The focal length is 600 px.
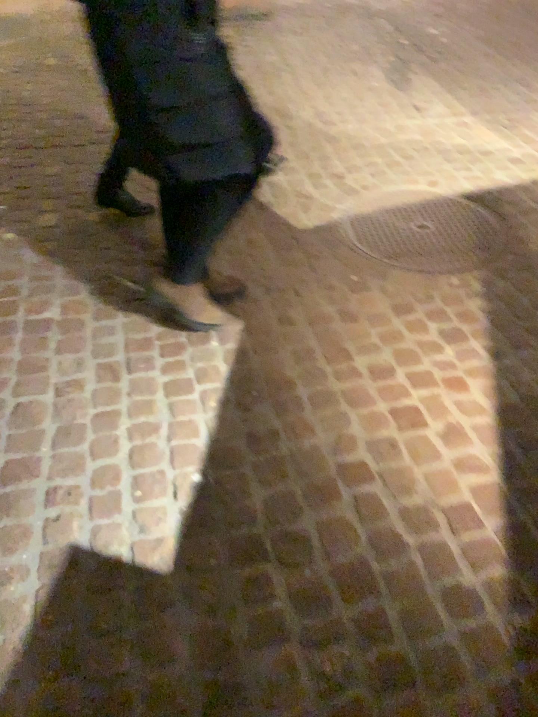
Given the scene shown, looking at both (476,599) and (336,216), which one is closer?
(476,599)

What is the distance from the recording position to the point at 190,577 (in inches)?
55.8

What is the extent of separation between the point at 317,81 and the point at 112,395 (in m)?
2.99

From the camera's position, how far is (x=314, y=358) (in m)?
2.00

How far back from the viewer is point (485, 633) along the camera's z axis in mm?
1324

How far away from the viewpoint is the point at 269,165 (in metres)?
1.65

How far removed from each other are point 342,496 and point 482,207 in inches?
73.2

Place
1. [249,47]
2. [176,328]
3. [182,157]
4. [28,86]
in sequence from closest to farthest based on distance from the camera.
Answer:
1. [182,157]
2. [176,328]
3. [28,86]
4. [249,47]

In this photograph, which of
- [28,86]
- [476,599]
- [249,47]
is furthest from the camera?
[249,47]

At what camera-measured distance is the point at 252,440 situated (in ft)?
5.69

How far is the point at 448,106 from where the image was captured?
3795 millimetres

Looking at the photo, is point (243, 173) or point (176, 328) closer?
point (243, 173)

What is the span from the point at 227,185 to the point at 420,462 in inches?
37.2

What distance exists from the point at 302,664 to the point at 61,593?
57 cm

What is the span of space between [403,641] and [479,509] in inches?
16.6

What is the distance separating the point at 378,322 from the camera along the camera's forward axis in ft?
7.07

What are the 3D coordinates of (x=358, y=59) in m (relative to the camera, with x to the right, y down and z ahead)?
(0.66, -2.11, 4.32)

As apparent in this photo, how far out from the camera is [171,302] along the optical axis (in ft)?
7.05

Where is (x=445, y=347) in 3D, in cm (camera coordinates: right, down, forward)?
(61, -1, 206)

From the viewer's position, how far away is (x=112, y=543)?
4.85ft

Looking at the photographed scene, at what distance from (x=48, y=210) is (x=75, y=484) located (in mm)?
1562

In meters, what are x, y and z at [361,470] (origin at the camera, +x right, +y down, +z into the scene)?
(0.26, 0.33, 1.66)

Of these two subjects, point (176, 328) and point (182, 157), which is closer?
point (182, 157)
